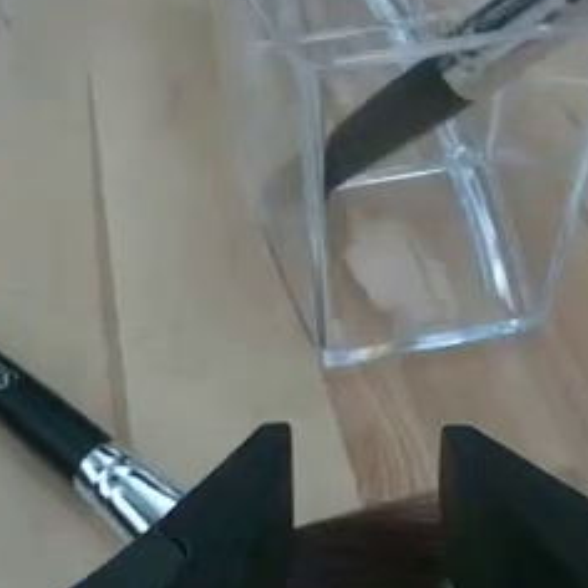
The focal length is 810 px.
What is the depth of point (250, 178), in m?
0.223
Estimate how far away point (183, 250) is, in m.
0.208
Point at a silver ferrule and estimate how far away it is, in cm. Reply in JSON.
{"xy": [123, 487], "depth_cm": 15.6}
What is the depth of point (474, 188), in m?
0.215
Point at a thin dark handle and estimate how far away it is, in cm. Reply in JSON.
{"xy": [13, 394], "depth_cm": 17.1}
